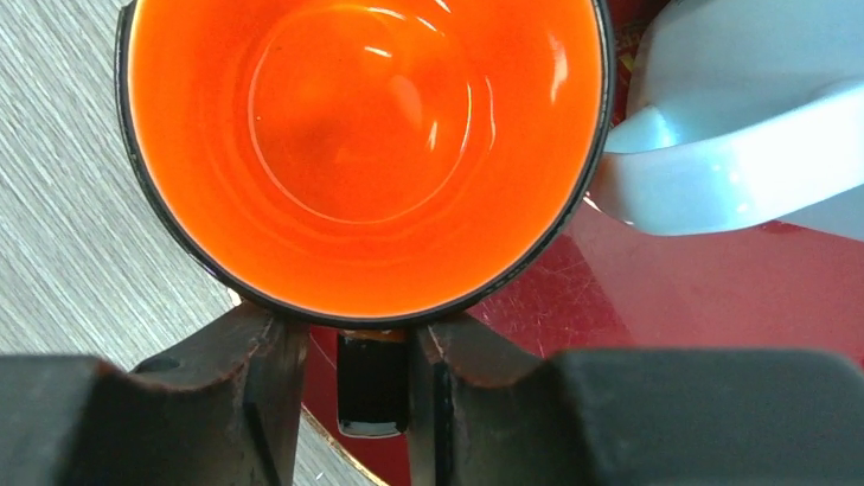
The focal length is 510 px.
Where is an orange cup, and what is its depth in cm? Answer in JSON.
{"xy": [365, 71], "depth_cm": 12.3}
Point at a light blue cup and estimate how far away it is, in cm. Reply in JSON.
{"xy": [738, 145], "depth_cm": 8.6}
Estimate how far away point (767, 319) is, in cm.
18.8
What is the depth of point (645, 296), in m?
0.19
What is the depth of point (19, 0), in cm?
16.9
